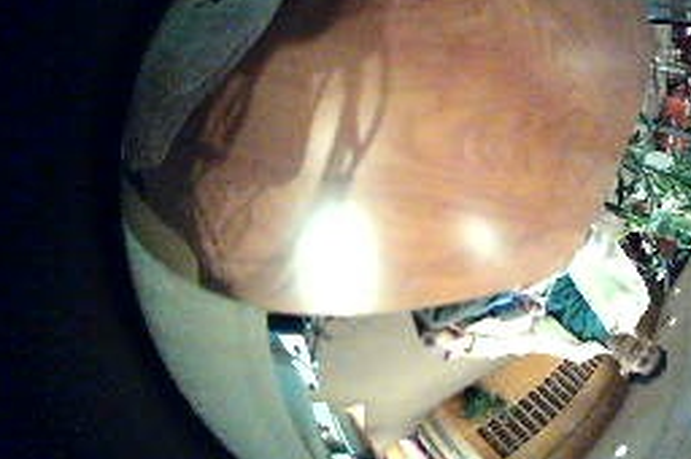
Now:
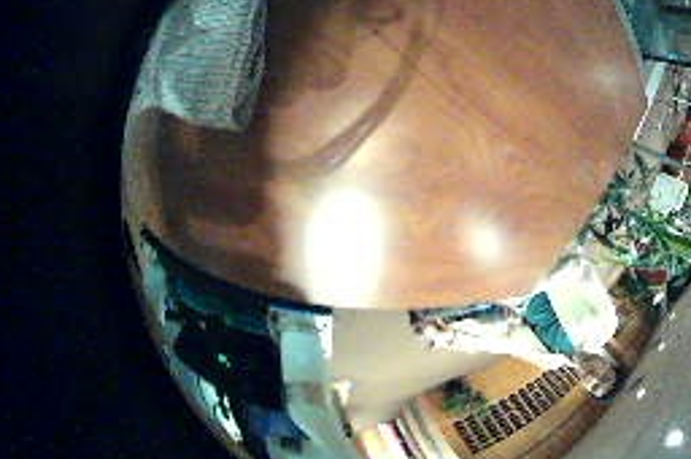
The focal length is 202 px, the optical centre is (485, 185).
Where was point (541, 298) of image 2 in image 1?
[564, 282]
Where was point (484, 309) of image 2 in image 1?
[504, 303]
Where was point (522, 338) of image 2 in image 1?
[547, 331]
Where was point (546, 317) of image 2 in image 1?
[572, 302]
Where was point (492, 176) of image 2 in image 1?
[535, 61]
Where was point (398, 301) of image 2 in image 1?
[397, 297]
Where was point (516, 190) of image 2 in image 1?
[563, 96]
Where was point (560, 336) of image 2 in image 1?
[590, 320]
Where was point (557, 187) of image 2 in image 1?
[599, 109]
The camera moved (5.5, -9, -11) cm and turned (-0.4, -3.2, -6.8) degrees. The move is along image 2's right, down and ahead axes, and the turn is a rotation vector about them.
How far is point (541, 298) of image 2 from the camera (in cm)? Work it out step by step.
Match in image 1: (564, 282)
Lens distortion: too large to triangulate
Depth by eye ≈ 82.4 cm
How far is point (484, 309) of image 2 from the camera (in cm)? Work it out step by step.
Match in image 1: (504, 303)
Lens distortion: too large to triangulate
Depth by eye ≈ 75.2 cm
